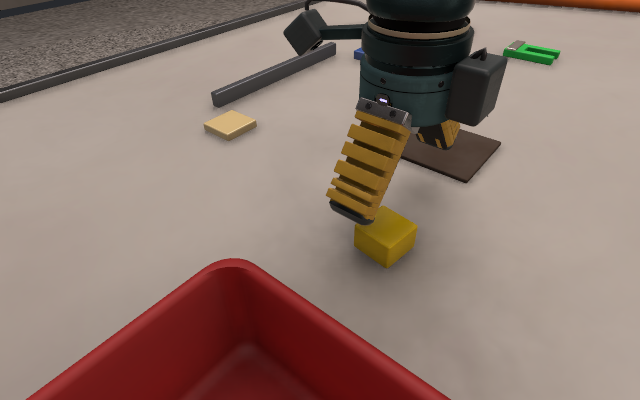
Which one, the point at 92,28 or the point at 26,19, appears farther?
the point at 26,19

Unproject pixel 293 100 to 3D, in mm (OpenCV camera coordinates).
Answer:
(-35, -133, 525)

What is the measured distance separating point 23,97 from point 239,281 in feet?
1.792

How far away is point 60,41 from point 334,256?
4.296m

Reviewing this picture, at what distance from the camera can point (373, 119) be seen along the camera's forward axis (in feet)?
0.848

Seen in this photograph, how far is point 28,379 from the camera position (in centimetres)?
23.5

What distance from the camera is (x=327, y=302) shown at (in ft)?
0.896

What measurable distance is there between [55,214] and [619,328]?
0.448 m

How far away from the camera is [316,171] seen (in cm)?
39.6

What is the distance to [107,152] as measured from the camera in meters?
0.433

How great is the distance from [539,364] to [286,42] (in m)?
0.644

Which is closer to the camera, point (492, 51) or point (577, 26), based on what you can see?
point (492, 51)

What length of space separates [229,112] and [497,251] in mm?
337

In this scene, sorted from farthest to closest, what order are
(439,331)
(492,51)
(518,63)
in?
1. (492,51)
2. (518,63)
3. (439,331)

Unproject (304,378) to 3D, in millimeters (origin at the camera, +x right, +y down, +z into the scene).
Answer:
(-8, 97, 214)

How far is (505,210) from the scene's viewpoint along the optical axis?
0.344m

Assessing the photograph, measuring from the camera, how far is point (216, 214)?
0.348 metres

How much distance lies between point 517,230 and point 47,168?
1.511ft

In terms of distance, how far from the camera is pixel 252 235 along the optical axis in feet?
1.071

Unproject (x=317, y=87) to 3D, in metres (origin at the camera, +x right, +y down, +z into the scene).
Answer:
(-0.004, -0.159, 0.556)

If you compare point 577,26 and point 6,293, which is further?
point 577,26

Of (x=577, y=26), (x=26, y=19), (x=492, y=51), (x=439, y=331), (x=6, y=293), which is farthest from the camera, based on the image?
(x=26, y=19)

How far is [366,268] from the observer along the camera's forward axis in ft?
0.972
